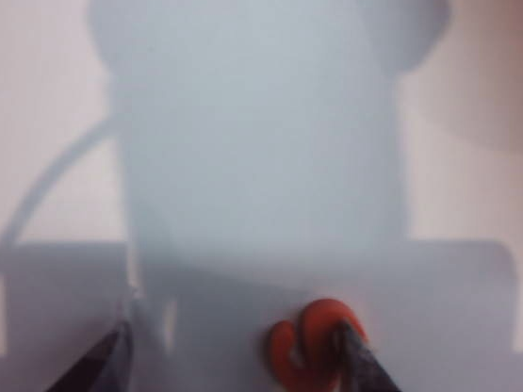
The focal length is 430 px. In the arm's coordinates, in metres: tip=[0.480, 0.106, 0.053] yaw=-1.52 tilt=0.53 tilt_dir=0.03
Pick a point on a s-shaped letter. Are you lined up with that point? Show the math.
S-shaped letter: pixel (310, 348)
Spot straight below the gripper: (237, 310)
Offset right in the picture: about 0.019 m
Offset up in the picture: about -0.007 m
Picture right, in the arm's axes = (cos(yaw), sin(yaw)) = (cos(-1.52), sin(-1.52)) = (0.051, -0.999)
Picture up, in the arm's axes = (-sin(yaw), cos(yaw)) = (0.999, 0.051)
Move = offset right * picture right + offset up * picture up = 0.019 * (0.051, -0.999) + (-0.007) * (0.999, 0.051) = (-0.006, -0.019) m
Goal = tip + move = (0.480, 0.106) + (-0.006, -0.019) = (0.474, 0.087) m
Distance to move = sqrt((-0.006)^2 + (-0.019)^2) = 0.01992 m
Lined up (within 0.02 m)? 0.01992 < 0.02, so yes
